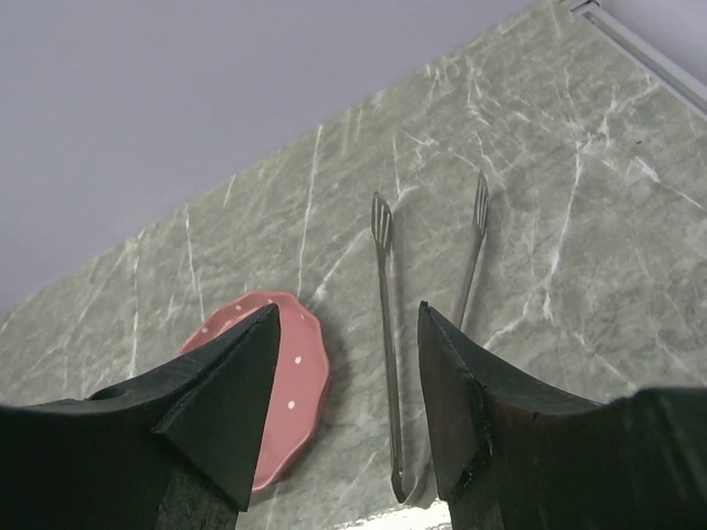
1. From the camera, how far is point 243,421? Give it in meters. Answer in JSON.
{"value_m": 0.107}
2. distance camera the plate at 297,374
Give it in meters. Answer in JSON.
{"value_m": 0.393}
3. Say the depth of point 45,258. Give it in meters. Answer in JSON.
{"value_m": 0.710}
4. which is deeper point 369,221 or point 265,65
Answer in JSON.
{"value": "point 265,65"}
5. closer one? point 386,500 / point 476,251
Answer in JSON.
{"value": "point 386,500"}
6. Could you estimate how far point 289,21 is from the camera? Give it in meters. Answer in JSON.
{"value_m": 0.502}
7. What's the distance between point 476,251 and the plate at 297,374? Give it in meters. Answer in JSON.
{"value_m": 0.195}
